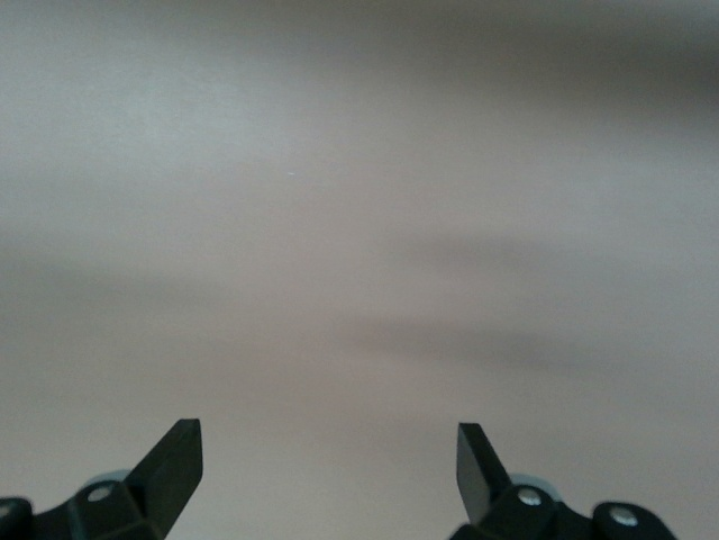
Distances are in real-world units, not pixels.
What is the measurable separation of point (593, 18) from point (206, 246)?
0.412m

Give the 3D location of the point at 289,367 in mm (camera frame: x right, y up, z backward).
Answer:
(-76, -100, -454)

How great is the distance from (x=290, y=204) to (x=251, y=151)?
2.39 inches

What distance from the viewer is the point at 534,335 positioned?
1.461 ft

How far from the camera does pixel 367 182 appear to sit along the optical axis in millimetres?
413

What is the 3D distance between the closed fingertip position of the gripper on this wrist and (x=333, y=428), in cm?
32.4

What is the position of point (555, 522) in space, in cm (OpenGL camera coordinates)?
(4.4, -5.7, -9.8)

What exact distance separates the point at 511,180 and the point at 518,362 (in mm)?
187

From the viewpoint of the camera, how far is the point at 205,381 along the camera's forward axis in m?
0.457

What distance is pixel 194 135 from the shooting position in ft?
1.326

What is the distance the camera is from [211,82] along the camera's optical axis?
394 mm

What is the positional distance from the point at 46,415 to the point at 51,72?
1.150 feet

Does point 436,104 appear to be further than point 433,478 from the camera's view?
No

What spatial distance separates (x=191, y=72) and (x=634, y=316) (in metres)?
0.491

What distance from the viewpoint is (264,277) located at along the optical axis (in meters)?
0.433

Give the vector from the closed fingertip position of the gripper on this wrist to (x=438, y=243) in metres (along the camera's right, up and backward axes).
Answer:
(0.085, 0.087, -0.261)

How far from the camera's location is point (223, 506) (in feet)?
1.609

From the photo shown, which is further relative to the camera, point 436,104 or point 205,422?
point 205,422

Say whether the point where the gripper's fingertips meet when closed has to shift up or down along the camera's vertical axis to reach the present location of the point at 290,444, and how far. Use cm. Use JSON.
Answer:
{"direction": "down", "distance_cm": 12.9}

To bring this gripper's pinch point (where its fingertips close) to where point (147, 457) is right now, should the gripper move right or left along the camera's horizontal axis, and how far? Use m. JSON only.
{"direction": "left", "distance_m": 0.050}

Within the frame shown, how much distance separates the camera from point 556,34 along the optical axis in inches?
15.09

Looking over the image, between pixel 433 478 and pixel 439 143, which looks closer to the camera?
pixel 439 143

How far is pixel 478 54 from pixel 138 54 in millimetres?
306

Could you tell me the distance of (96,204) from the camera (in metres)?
0.418

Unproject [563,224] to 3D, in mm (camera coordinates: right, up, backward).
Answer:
(195, 46, -420)
